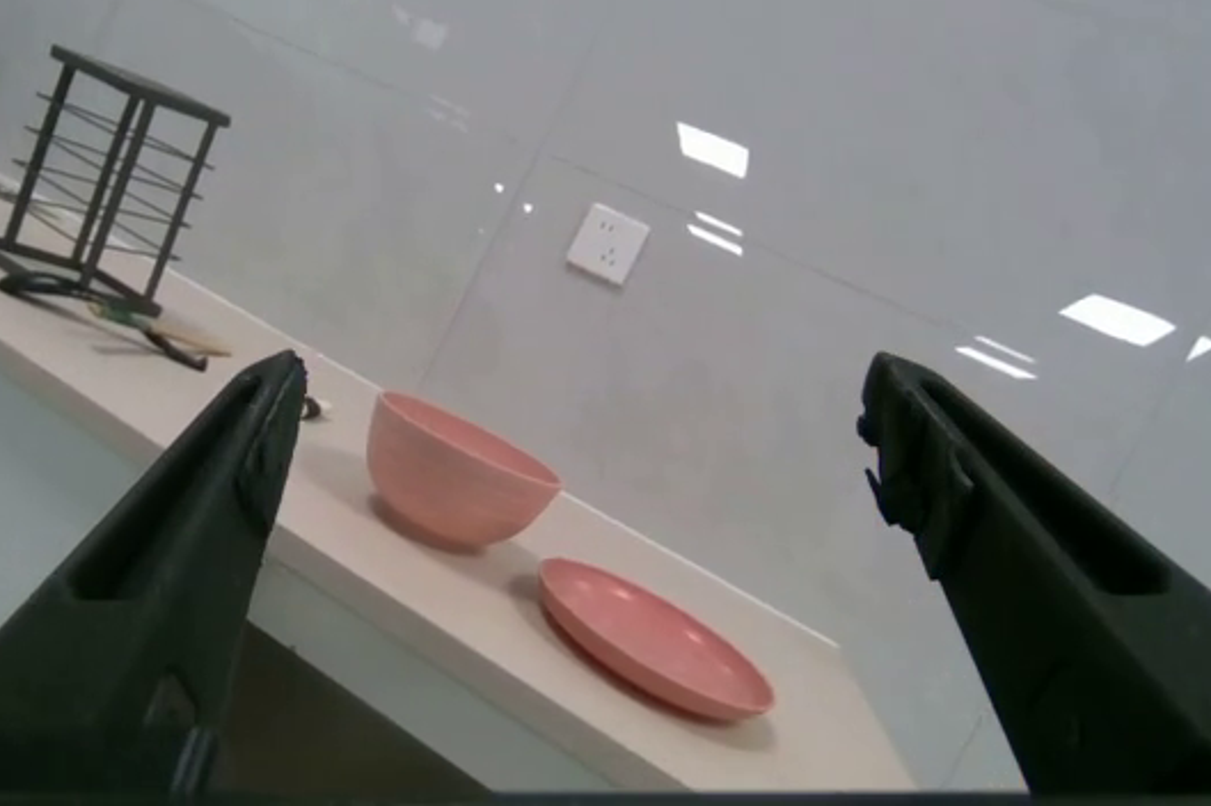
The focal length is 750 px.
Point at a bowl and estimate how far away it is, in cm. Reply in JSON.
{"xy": [463, 468], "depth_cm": 46.7}
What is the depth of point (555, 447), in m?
0.981
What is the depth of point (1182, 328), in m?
0.796
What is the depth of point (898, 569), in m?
0.865
